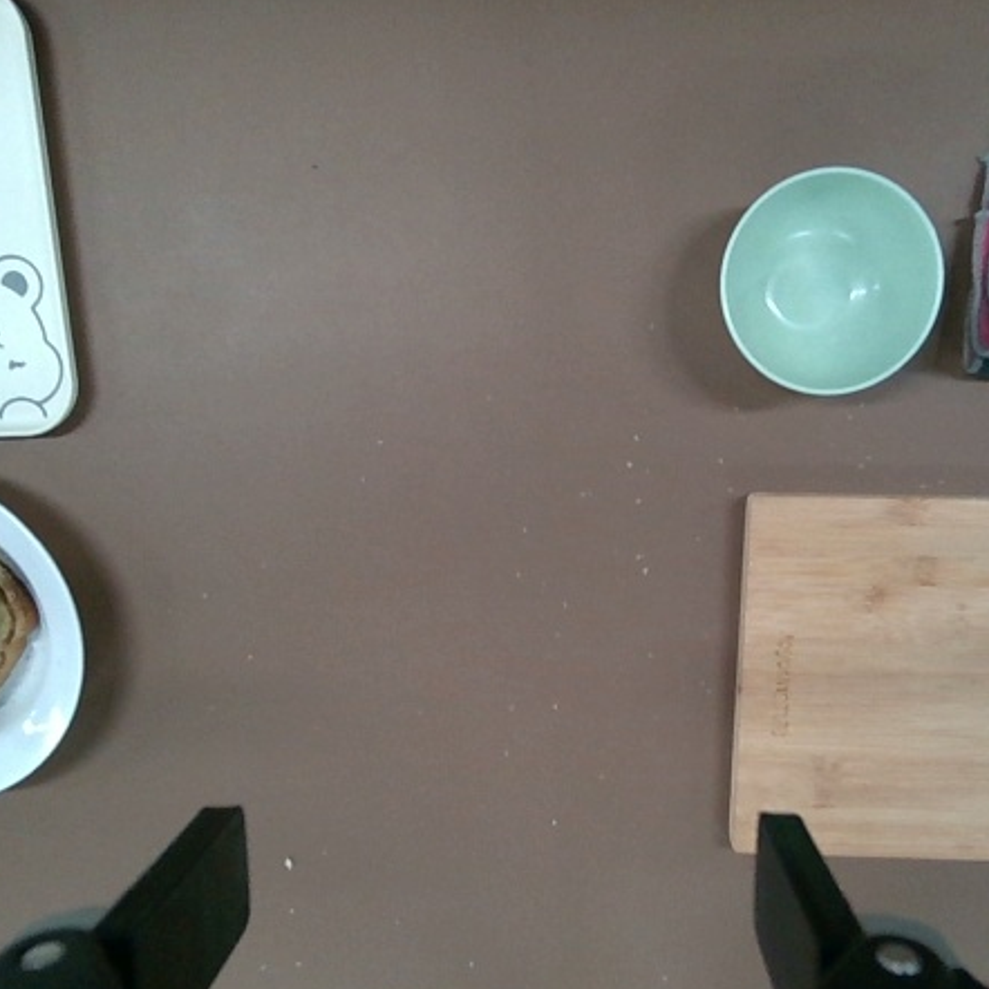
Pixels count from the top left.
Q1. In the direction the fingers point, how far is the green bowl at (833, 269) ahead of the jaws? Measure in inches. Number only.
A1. 14.2

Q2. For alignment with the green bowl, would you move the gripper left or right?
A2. right

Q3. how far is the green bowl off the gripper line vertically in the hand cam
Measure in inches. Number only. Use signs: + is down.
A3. -6.5

